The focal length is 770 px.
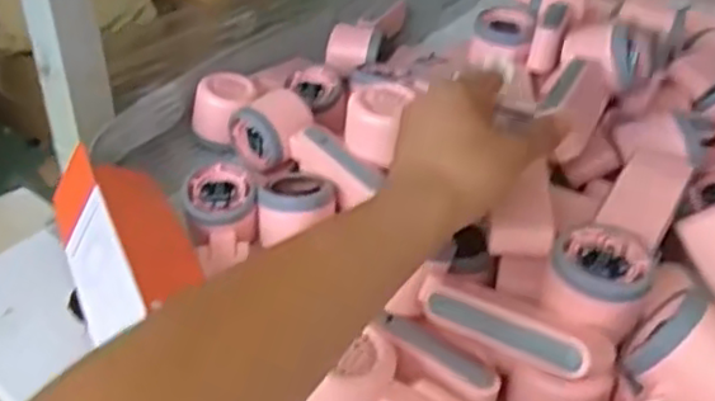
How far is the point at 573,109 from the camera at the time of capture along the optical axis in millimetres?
544

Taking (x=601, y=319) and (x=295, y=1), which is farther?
(x=295, y=1)

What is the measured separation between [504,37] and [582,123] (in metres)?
0.192

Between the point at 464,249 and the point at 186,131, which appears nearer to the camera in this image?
the point at 464,249

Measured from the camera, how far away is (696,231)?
0.530 metres

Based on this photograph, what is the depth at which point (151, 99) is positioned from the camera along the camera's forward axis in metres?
0.657

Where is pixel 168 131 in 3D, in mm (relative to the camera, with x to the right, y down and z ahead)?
(-169, -62, 676)

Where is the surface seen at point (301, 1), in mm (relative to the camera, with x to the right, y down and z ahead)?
(-60, -212, 810)

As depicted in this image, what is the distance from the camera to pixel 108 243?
496 mm

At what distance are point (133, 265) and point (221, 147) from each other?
0.816ft

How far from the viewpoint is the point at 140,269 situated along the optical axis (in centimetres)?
47.1

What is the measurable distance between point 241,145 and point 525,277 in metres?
0.254

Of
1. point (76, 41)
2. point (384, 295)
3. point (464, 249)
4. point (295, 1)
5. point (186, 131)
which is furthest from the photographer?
point (295, 1)

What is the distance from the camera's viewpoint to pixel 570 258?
46.2 centimetres

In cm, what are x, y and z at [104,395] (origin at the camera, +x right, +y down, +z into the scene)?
(-8.3, 6.4, 25.1)

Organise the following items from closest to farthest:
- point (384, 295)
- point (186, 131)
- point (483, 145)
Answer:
point (384, 295)
point (483, 145)
point (186, 131)

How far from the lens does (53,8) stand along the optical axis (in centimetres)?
54.2

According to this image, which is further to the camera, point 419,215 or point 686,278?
point 686,278

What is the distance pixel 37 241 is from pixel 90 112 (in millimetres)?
109

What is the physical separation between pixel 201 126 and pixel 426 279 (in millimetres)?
292

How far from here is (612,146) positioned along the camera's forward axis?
23.36 inches

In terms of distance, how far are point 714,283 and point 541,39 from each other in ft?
0.833

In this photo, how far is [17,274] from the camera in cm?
55.9
